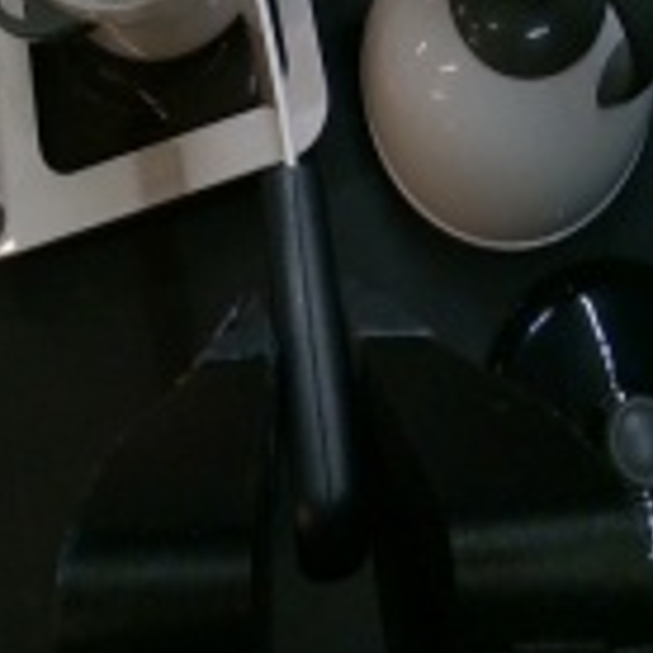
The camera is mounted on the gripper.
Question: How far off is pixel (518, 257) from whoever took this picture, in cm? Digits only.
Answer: 29.8

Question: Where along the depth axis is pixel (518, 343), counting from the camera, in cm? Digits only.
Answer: 29.1

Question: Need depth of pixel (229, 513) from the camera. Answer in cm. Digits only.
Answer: 7.7

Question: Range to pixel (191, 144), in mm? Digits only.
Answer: 296

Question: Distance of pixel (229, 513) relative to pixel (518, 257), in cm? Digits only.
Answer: 24.0

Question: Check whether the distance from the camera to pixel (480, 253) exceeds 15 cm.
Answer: Yep

